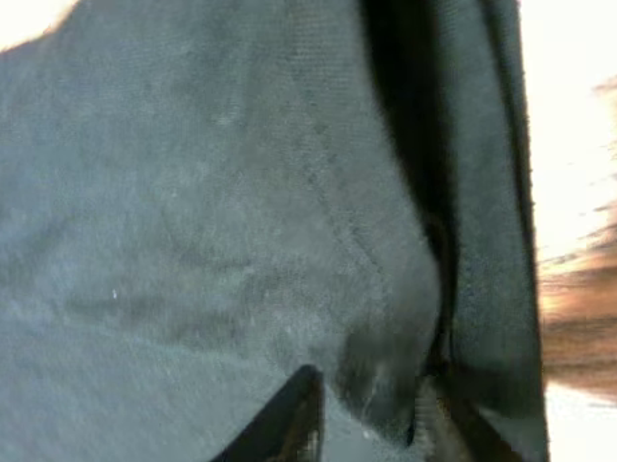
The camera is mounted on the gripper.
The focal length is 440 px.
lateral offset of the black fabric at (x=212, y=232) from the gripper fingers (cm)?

left by 4.4

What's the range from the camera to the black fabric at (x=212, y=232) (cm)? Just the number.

12.3

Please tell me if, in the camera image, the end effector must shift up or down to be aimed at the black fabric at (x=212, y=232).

up

